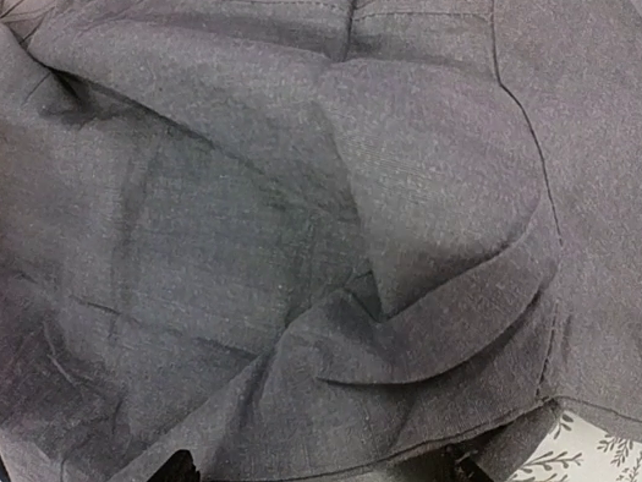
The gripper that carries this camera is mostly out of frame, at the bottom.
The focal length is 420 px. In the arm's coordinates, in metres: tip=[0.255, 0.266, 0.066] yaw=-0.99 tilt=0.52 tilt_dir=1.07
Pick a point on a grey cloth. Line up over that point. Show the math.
Grey cloth: pixel (301, 226)
Going straight down, the gripper lands at: (316, 468)
Error right in the picture ≈ -0.019 m
Error up in the picture ≈ 0.064 m
Picture right, in the arm's axes = (cos(yaw), sin(yaw)) = (cos(-0.99), sin(-0.99)) = (0.549, -0.836)
Picture up, in the arm's axes = (-sin(yaw), cos(yaw)) = (0.836, 0.549)
Move = error right * picture right + error up * picture up = -0.019 * (0.549, -0.836) + 0.064 * (0.836, 0.549) = (0.043, 0.051) m
Goal = tip + move = (0.255, 0.266) + (0.043, 0.051) = (0.298, 0.317) m
Distance to move = sqrt(0.043^2 + 0.051^2) = 0.067 m
Lined up before the move (within 0.02 m)? 0.067 >= 0.02, so no
